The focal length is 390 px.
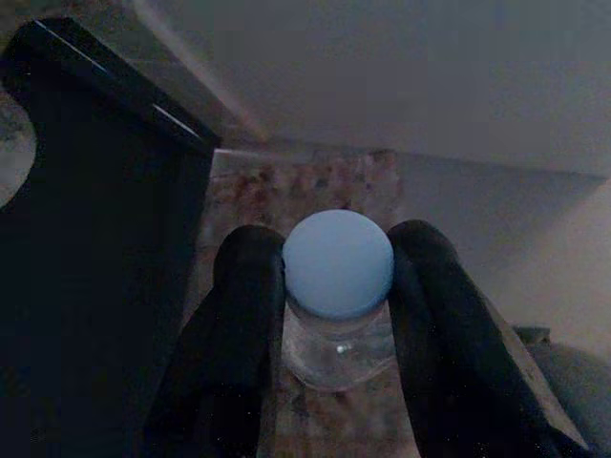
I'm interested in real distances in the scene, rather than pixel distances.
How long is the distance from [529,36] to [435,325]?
12.06 inches

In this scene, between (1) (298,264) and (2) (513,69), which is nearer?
(1) (298,264)

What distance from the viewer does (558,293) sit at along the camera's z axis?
1.927 ft

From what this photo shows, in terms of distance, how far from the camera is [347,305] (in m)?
0.084

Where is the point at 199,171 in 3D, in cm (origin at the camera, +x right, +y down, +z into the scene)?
(-18.8, -9.6, 67.5)

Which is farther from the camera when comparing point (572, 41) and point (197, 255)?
point (197, 255)

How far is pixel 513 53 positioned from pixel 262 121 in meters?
0.385

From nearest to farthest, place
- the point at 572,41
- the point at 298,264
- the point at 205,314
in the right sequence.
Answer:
the point at 205,314 < the point at 298,264 < the point at 572,41

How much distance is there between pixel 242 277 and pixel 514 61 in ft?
1.114

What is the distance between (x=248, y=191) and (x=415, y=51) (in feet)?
1.338

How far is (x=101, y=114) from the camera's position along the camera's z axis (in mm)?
459

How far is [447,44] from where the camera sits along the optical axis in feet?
1.026

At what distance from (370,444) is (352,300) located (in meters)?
0.619

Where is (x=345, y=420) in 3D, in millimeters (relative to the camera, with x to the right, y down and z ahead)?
(61, 309, 613)

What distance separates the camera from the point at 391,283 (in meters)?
0.087

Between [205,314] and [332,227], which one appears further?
[332,227]

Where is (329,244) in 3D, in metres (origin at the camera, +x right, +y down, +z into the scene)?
(0.005, 0.004, 0.090)

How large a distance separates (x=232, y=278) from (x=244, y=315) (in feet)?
0.034

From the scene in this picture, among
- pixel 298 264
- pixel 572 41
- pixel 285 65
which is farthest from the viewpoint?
pixel 285 65

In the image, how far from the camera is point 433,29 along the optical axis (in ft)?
0.971

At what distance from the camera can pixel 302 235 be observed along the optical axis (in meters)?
0.092

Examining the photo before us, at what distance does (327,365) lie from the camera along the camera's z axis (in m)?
0.117

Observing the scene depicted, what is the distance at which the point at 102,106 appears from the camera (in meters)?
0.456
